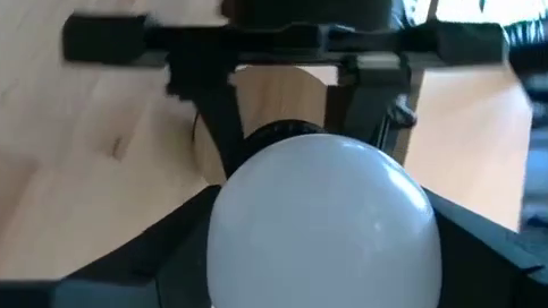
(1) How much distance lies between the lightbulb located at <321, 232> and point <133, 19>, point to point? A rough figure will do.
Solution: 112mm
(2) How far from the camera would you say the lightbulb located at <321, 232> is? A rough figure will do.
Solution: 76mm
(3) Depth check: is point <320, 8> in front of point <546, 208> from the camera's point of view? True or false?
Solution: true
(4) Next: point <133, 19> or point <118, 244>, which is closer to the camera?
Solution: point <133, 19>
(5) Give me the range from the camera to point <149, 258>. A rough figure will do.
Solution: 65mm
(6) What's the spatial distance between point <149, 258> and point <320, 8>? A rough figure will do.
Solution: 70mm
